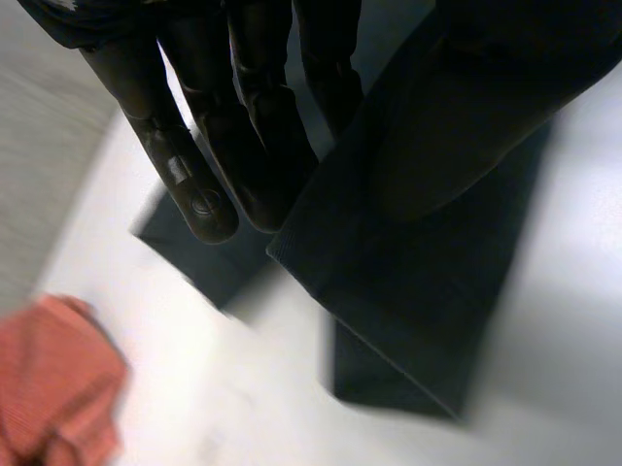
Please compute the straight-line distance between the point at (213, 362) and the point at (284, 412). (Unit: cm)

8.7 centimetres

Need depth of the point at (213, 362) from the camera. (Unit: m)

0.314 metres

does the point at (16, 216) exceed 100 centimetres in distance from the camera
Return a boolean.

false

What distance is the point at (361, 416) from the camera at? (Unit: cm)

22.3 centimetres

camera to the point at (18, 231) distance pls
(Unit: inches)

25.4 inches

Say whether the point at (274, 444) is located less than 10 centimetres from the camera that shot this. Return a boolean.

false

